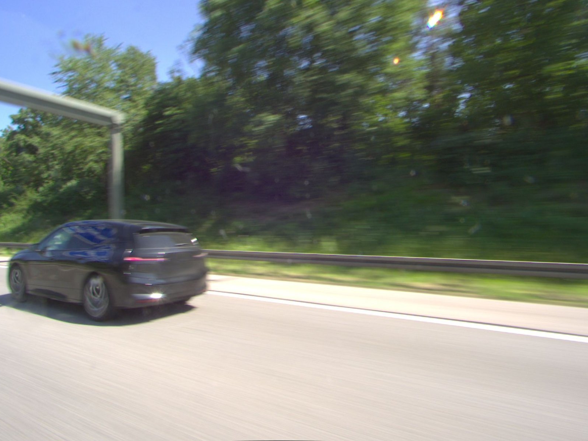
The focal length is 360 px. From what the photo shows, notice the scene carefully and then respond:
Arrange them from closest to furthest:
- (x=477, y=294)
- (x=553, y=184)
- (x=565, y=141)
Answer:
(x=477, y=294)
(x=553, y=184)
(x=565, y=141)

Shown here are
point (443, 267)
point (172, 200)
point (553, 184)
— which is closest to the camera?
point (443, 267)

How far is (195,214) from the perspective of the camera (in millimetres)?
21748

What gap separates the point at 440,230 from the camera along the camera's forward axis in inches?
524

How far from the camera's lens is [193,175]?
26101mm

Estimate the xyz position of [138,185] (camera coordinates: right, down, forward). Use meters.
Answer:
(-12.71, -2.78, 28.97)

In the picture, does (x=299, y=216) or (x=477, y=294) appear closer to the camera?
(x=477, y=294)

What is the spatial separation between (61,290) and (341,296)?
572 cm

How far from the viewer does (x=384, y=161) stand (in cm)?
2292

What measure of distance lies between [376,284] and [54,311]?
7.43m

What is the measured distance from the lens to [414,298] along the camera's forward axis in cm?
818

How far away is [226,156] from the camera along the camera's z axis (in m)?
25.7

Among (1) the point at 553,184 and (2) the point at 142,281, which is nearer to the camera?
(2) the point at 142,281

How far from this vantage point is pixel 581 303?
7656mm

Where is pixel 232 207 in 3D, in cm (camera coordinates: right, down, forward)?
(-379, -75, 2199)

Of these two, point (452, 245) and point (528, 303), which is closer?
point (528, 303)

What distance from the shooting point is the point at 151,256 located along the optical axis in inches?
206

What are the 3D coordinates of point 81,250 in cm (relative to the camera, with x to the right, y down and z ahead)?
(-403, 55, 664)

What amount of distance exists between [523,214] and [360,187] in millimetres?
7678

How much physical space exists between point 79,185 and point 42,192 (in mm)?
7325

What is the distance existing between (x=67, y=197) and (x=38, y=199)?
589cm

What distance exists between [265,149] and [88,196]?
1899 centimetres

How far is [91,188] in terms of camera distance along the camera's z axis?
3056 centimetres
